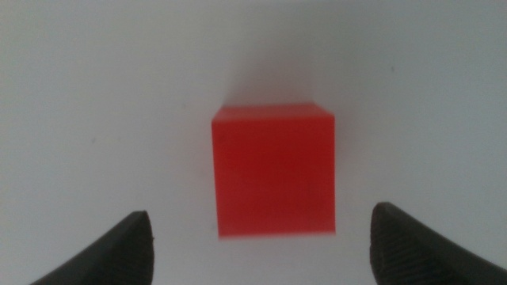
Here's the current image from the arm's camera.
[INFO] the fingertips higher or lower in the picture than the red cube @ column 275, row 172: lower
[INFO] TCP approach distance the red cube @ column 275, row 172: 1.1 inches
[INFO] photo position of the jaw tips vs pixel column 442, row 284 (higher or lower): higher
